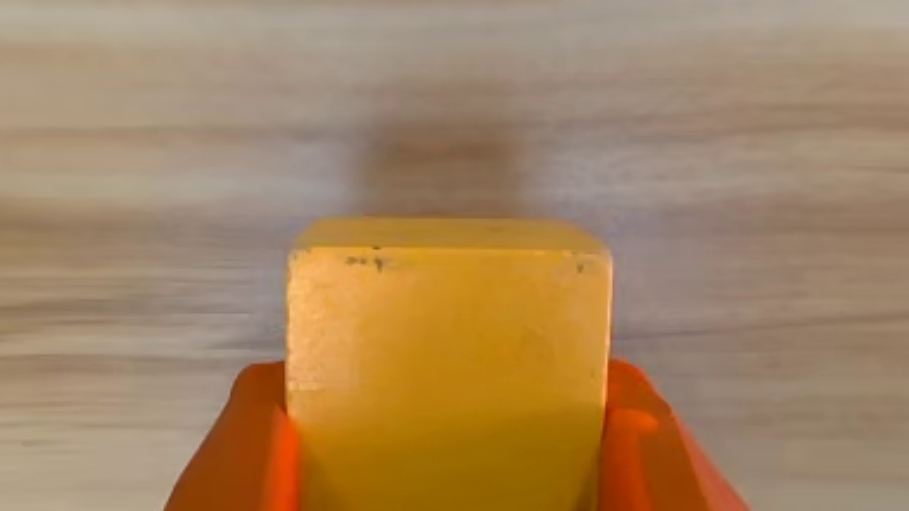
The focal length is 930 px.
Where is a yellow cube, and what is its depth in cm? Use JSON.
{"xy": [445, 338], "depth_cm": 11.7}
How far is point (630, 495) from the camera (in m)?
0.11
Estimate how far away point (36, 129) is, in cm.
18.0
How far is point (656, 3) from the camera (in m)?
0.17
